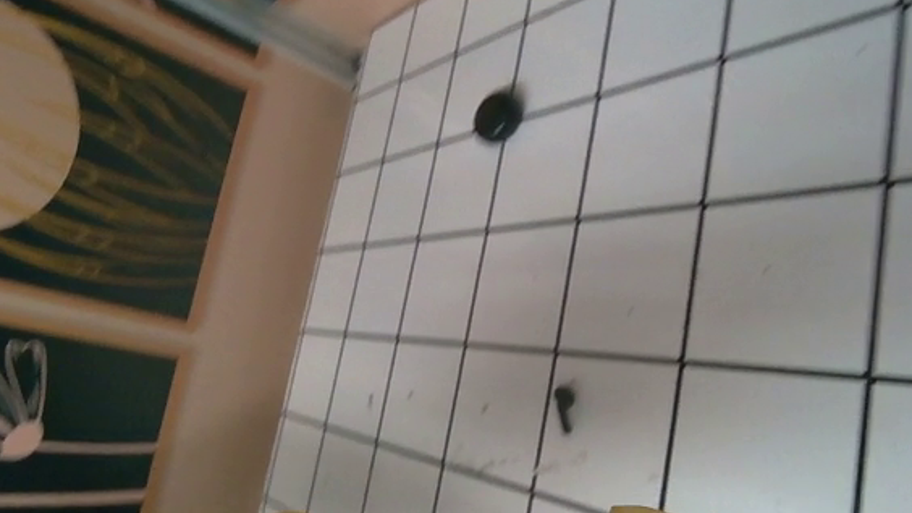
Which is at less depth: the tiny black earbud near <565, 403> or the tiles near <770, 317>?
the tiles
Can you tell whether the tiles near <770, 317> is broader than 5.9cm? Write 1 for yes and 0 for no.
1
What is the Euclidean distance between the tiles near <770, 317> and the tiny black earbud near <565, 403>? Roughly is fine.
6in
